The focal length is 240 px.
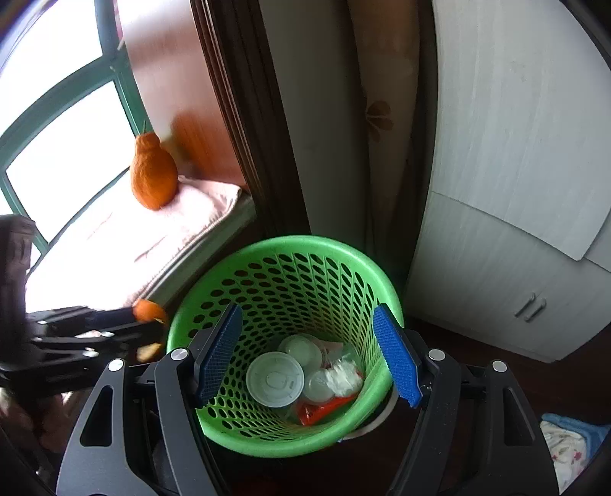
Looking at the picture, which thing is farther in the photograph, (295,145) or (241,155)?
(295,145)

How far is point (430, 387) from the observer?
6.1 centimetres

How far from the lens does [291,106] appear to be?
30.7cm

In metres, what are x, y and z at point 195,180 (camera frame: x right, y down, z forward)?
(-0.222, -0.131, 0.413)

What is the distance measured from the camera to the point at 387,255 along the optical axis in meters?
0.766

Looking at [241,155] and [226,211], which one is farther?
[226,211]

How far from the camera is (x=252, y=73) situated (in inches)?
9.00

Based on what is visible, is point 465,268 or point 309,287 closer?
point 309,287

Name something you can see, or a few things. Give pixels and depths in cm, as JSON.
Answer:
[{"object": "grey cabinet", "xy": [497, 267], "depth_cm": 38.9}, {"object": "peel", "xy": [149, 311], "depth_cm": 15.1}]

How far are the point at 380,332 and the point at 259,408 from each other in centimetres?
32.1

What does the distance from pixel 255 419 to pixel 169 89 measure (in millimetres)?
511

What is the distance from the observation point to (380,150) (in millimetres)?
491

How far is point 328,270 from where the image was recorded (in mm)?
328

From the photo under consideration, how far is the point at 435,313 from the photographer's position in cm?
63.4

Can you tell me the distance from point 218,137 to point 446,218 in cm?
42.7

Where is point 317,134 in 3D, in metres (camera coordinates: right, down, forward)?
(0.017, -0.202, 0.387)

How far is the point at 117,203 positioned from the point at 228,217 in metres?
0.467

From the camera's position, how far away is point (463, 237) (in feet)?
1.333
